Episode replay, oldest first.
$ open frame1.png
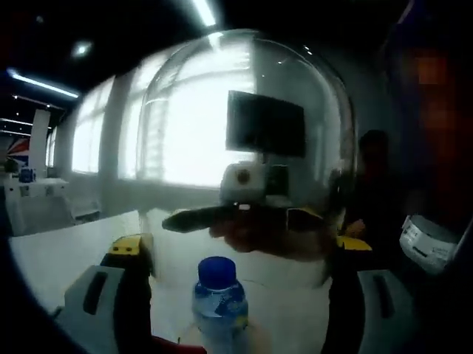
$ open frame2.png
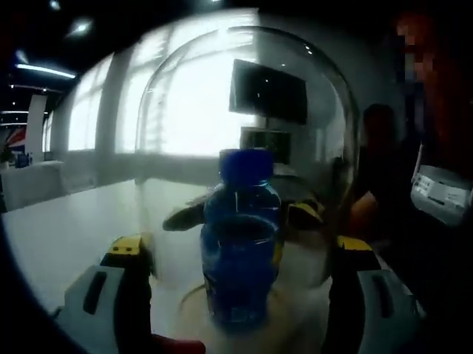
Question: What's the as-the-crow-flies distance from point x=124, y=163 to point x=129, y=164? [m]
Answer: 0.12

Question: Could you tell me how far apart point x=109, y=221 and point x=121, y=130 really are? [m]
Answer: 1.73

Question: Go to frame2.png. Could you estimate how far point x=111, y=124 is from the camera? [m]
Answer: 1.54

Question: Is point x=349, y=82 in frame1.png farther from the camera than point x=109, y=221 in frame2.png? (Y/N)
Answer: Y

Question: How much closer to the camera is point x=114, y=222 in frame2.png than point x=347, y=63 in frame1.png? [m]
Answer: 0.76

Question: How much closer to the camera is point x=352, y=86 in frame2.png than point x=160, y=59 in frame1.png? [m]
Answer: 0.58

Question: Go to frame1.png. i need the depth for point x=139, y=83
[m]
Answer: 1.64

